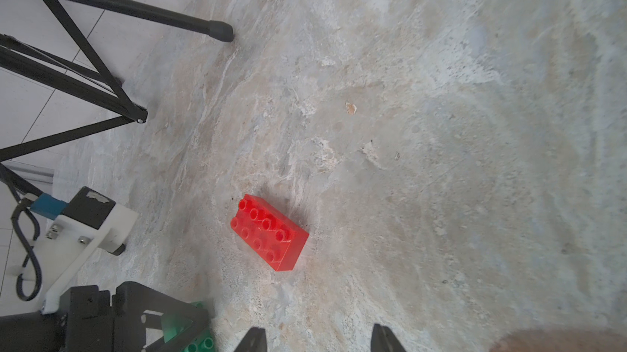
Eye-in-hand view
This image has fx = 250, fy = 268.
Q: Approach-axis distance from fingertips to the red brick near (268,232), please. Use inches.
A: 3.8
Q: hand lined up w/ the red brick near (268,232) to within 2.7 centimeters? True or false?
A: False
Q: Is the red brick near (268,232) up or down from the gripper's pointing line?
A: down
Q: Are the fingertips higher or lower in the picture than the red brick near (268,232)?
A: Lower
